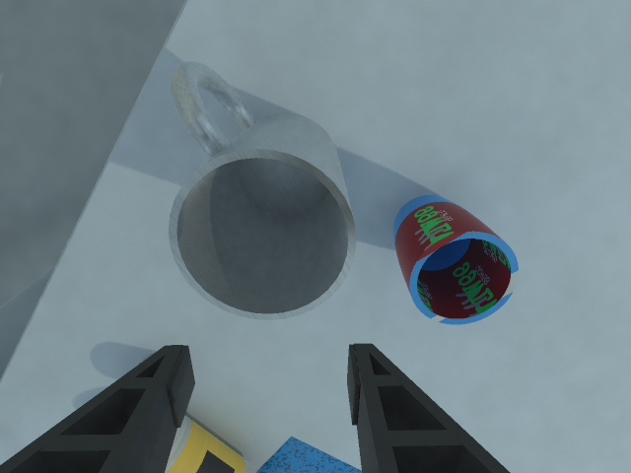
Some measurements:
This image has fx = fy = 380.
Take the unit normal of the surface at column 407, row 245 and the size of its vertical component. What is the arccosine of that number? 89°
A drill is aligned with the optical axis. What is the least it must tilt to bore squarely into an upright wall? 66°
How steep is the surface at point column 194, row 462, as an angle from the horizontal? 62°
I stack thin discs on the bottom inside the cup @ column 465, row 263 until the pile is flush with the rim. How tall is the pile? 7.0 cm
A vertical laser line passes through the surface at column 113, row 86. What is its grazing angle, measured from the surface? 0°
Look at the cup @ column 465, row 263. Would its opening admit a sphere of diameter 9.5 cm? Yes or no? no
